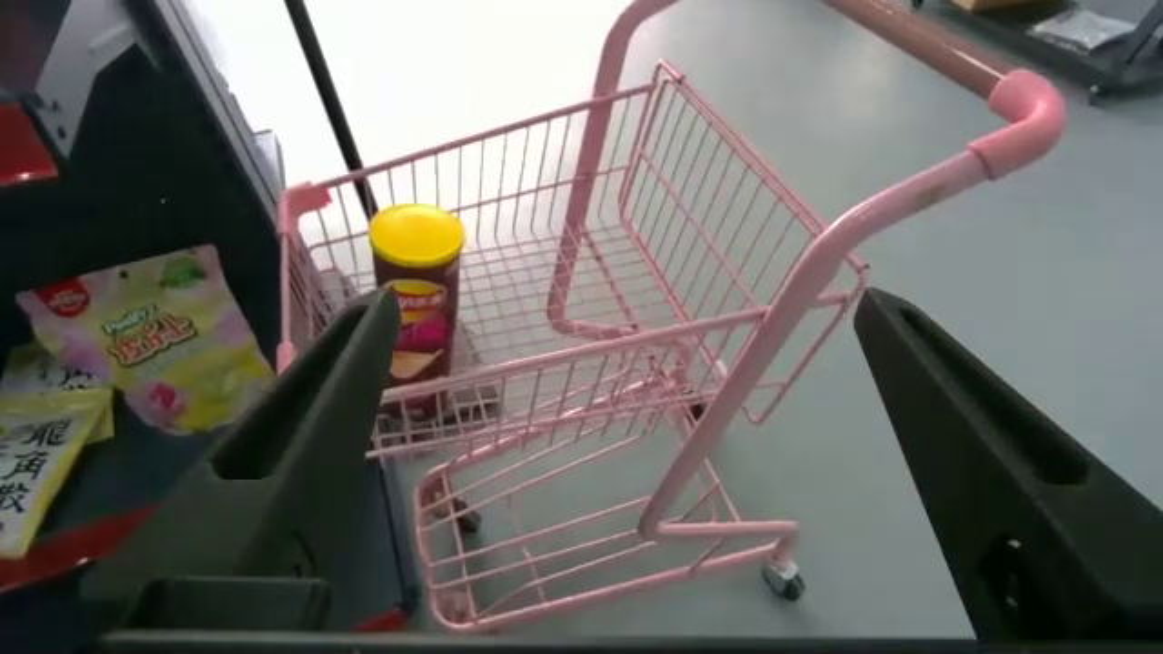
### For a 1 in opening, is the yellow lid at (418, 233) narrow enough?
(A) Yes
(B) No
(B) No

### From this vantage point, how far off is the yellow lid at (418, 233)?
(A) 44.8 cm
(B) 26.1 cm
(A) 44.8 cm

